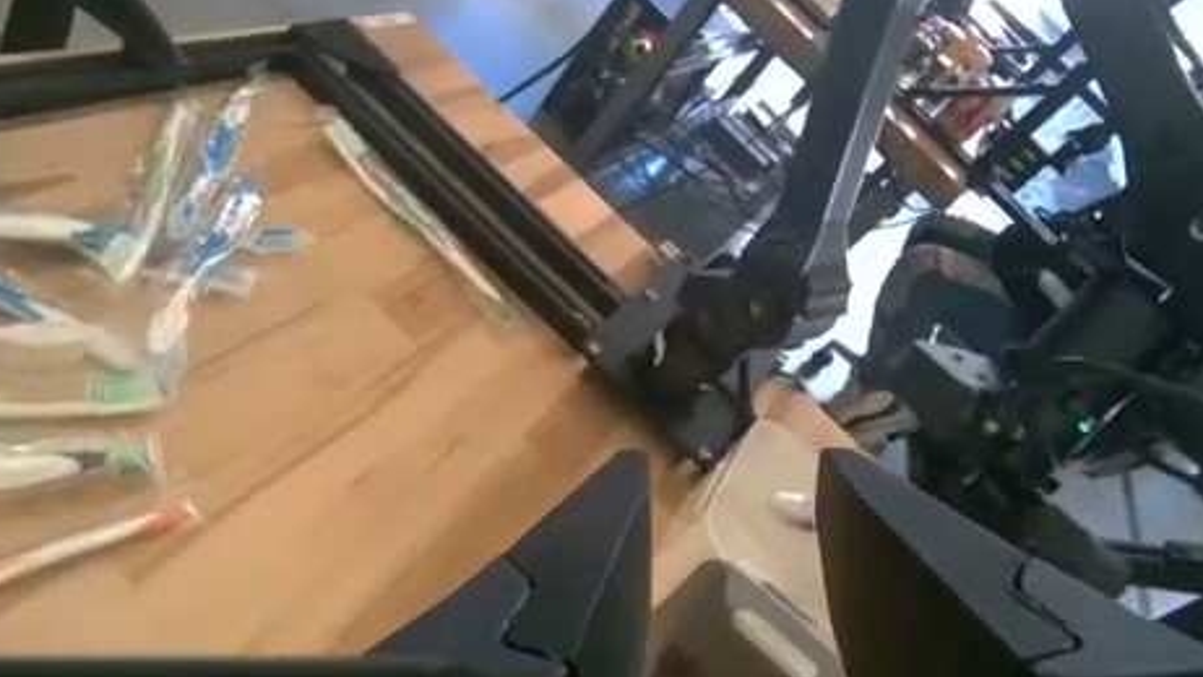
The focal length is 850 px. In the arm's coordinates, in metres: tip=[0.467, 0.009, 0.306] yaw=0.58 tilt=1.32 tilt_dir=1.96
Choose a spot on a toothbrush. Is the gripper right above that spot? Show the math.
Toothbrush: at (160, 522)
Where the gripper would land: below the image
Gap right in the image ≈ -0.066 m
Gap up in the image ≈ 0.160 m
Image right, in the arm's axes = (cos(yaw), sin(yaw)) = (cos(0.58), sin(0.58)) = (0.836, 0.548)
Image up, in the arm's axes = (-sin(yaw), cos(yaw)) = (-0.548, 0.836)
Move = gap right · image right + gap up · image up = -0.066 · (0.836, 0.548) + 0.160 · (-0.548, 0.836) = (-0.143, 0.098) m
Goal = tip + move = (0.467, 0.009) + (-0.143, 0.098) = (0.324, 0.107) m
Distance to move = √((-0.143)² + 0.098²) = 0.173 m
Lined up (within 0.02 m)? 0.173 ≥ 0.02, so no
